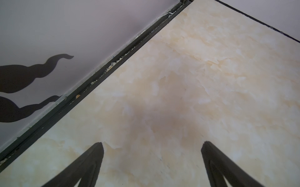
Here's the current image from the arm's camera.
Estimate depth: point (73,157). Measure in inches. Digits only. 5
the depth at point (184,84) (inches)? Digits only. 7
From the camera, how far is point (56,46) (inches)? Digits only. 6
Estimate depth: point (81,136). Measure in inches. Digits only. 6
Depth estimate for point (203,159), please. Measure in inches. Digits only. 6
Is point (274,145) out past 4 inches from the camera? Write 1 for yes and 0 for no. 1
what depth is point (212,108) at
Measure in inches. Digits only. 7
